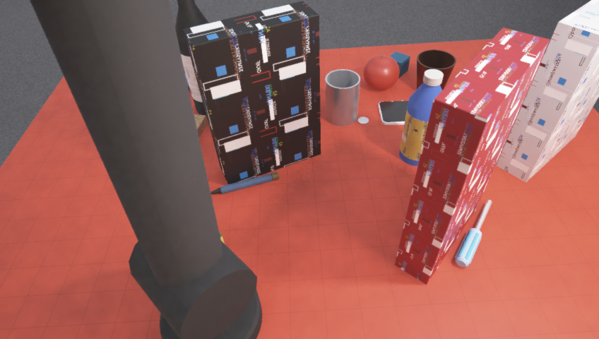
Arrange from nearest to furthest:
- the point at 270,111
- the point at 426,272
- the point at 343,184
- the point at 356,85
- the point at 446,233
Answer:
the point at 446,233 < the point at 426,272 < the point at 270,111 < the point at 343,184 < the point at 356,85

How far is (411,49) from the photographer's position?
105.8cm

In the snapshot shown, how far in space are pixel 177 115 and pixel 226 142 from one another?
378mm

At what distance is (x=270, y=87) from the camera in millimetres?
634

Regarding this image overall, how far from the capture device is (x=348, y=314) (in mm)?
557

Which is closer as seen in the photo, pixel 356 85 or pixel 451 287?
pixel 451 287

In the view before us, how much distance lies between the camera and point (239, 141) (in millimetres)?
679

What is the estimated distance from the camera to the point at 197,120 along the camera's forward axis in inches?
33.35

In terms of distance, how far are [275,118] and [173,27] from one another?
41.0 centimetres

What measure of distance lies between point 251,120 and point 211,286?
325 millimetres

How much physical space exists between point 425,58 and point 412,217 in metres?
0.520

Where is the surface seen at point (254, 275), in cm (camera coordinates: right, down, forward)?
(-5.2, 12.3, 45.9)

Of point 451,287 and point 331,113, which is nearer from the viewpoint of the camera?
point 451,287

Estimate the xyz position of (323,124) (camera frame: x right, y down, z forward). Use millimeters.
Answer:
(51, -97, 853)

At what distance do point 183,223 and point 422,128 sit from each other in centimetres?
47.6

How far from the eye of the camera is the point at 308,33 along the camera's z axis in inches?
23.53

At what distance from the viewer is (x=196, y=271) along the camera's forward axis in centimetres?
40.3

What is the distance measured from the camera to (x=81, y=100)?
0.869ft

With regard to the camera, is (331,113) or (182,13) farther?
(331,113)

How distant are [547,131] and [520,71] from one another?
0.914 ft

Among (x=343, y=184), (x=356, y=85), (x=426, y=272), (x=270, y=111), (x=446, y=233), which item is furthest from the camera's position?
(x=356, y=85)

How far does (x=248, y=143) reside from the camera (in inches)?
27.16

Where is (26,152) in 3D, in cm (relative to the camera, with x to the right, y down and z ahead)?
(-57.8, -3.7, 83.7)
